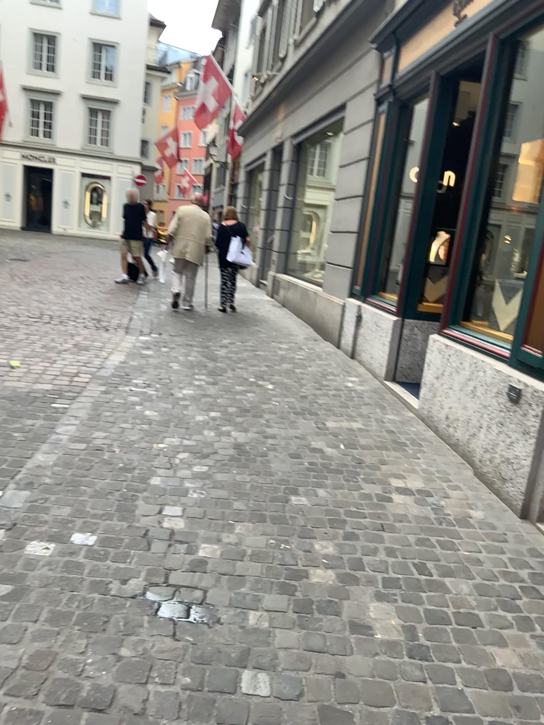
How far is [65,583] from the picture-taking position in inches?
85.3

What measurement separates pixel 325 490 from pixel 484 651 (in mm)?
1280

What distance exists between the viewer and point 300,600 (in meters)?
2.23

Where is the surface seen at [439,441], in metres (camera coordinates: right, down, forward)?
(1.16, 0.60, 4.18)

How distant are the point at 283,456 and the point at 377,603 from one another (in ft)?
4.78

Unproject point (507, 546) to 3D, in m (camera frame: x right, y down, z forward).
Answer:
(1.08, 0.88, 2.78)

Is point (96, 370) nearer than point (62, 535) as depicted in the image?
No

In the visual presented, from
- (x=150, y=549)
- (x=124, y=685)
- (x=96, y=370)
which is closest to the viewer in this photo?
(x=124, y=685)

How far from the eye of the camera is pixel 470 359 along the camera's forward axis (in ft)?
12.7

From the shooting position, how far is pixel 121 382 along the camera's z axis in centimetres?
467

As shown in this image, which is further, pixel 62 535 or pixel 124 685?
pixel 62 535

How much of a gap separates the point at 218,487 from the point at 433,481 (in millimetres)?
1244

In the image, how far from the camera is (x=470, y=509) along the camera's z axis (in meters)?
3.13

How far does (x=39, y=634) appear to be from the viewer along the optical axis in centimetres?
190

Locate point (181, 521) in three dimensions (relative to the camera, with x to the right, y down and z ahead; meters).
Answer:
(-0.40, 0.75, 2.72)

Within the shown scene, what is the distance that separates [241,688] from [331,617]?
479 millimetres

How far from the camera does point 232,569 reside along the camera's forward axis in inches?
94.2

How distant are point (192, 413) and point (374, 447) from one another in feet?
4.13

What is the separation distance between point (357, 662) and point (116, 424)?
2.30 m

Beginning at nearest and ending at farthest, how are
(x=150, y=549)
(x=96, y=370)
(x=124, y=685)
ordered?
(x=124, y=685), (x=150, y=549), (x=96, y=370)

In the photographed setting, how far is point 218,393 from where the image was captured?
4727 millimetres

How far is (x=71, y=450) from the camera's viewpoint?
3.32m
